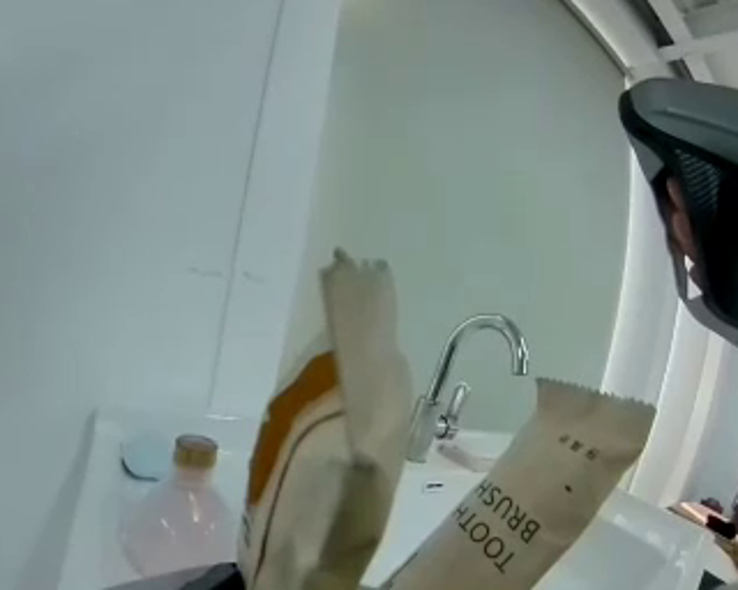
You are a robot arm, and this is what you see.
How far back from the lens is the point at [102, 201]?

Approx. 37.5 cm.

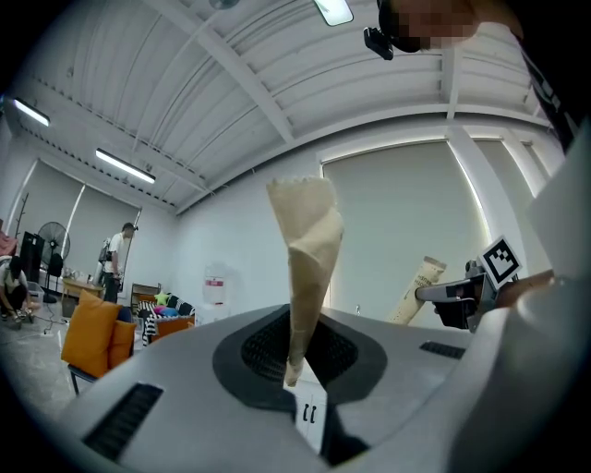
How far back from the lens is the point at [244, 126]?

Approx. 151.3 cm.

